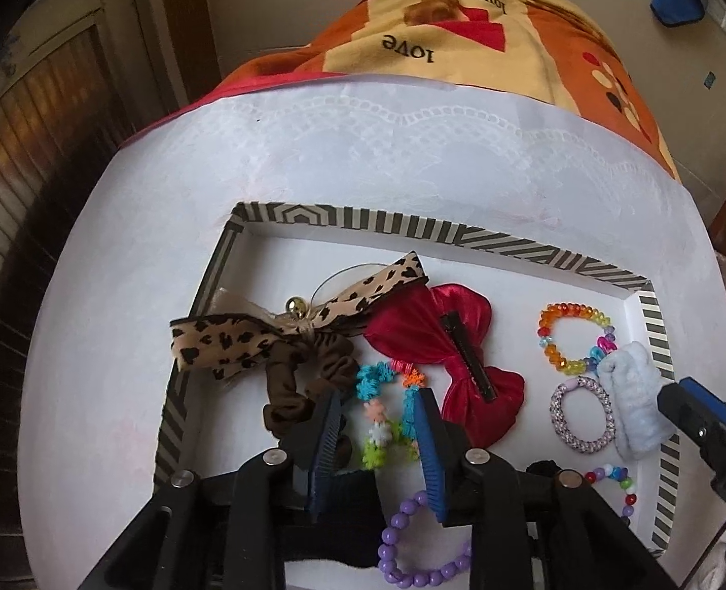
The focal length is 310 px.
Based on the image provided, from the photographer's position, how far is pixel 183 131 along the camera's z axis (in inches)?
8.89

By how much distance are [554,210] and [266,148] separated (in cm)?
23.3

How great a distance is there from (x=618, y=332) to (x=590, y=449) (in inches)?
4.12

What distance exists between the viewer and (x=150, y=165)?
8.92 inches

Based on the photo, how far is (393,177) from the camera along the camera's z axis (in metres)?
0.21

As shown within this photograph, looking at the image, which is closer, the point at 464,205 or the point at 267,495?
the point at 267,495

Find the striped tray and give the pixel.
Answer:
(652,312)

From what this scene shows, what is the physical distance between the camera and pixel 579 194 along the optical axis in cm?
21.5

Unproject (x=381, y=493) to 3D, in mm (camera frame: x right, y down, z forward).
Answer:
(9, 105, 141)

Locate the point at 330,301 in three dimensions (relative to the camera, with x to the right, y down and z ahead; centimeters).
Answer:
(-1.8, 0.4, 17.6)

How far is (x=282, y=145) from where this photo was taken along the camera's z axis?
0.713 ft

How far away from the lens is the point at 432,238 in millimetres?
195

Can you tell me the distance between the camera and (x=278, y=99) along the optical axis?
0.729ft

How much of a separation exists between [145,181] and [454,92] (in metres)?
0.29

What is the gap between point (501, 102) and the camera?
0.22 m

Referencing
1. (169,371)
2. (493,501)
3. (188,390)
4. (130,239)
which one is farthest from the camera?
(130,239)

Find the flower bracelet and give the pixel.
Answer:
[385,414]

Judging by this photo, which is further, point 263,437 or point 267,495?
point 263,437

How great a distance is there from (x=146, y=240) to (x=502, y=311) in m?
0.28
